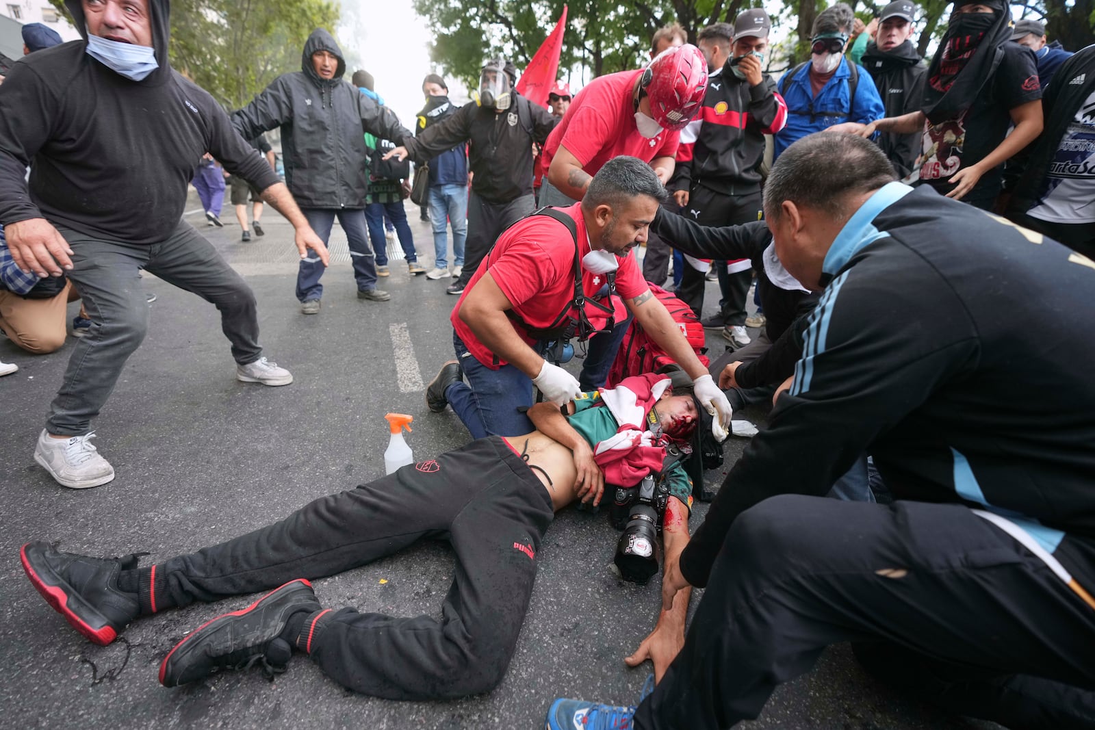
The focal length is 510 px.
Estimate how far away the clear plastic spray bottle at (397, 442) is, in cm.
219.3
